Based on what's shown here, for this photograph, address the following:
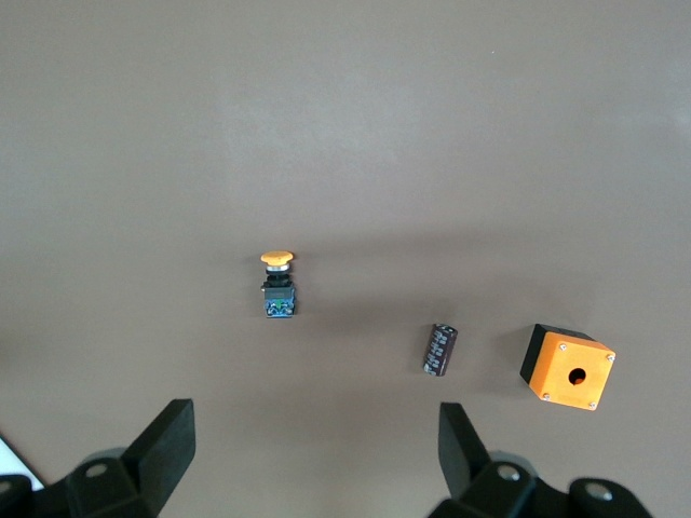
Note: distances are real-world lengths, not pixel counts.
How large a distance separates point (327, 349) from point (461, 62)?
390mm

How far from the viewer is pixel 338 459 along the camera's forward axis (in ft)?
1.928

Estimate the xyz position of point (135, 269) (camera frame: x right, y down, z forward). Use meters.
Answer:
(-0.274, 0.011, 0.535)

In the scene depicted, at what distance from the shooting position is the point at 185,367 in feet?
1.844

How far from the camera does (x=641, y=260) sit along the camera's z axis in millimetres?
528

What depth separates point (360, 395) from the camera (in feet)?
1.864

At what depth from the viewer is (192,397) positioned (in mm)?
570

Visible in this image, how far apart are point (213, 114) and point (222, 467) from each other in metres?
0.480

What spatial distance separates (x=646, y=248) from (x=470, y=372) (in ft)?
0.897

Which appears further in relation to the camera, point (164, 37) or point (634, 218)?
point (634, 218)

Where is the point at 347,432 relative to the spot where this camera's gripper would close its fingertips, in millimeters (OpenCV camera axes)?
(9, 179, 415)

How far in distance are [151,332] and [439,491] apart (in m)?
0.461

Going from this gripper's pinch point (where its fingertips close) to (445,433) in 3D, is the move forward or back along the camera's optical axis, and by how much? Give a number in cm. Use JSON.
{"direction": "back", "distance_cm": 2.4}

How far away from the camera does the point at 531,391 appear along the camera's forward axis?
0.565 m

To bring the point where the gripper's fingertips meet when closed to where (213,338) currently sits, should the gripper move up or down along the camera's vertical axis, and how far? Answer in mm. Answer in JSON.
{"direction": "down", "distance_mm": 43}

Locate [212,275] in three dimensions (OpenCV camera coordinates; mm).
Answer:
(-175, 19, 537)

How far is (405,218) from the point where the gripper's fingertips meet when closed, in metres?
0.382

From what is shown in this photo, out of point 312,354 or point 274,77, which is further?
point 312,354

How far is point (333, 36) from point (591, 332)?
495mm

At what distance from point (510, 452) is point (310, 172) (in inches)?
18.62

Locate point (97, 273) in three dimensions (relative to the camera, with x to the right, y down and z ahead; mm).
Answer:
(-324, 17, 537)

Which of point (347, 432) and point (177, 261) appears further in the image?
point (347, 432)

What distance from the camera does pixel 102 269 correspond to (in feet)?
1.758

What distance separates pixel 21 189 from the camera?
516mm

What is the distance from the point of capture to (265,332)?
1.809 ft
